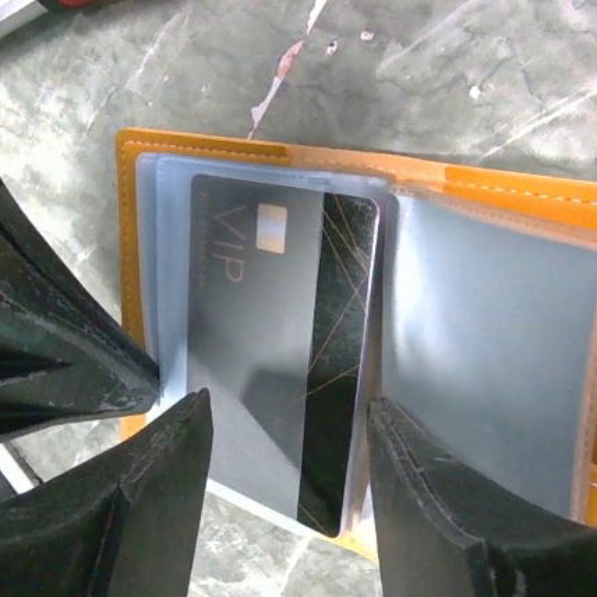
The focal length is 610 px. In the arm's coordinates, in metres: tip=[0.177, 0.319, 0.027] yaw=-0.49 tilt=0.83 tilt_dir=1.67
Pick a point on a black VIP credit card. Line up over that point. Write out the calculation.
Black VIP credit card: at (281, 237)
Where the gripper would land: (300, 401)
Offset right in the picture ≈ -0.005 m
Offset up in the picture ≈ 0.041 m
Picture right, in the arm's axes = (cos(yaw), sin(yaw)) = (cos(-0.49), sin(-0.49)) = (0.882, -0.471)
Picture up, in the arm's axes = (-sin(yaw), cos(yaw)) = (0.471, 0.882)
Move = offset right × picture right + offset up × picture up = -0.005 × (0.882, -0.471) + 0.041 × (0.471, 0.882) = (0.015, 0.039) m
New position = tip + move = (0.177, 0.319) + (0.015, 0.039) = (0.192, 0.358) m
Distance to move = √(0.015² + 0.039²) = 0.042 m
Lined up already (within 0.02 m)? 0.042 ≥ 0.02, so no
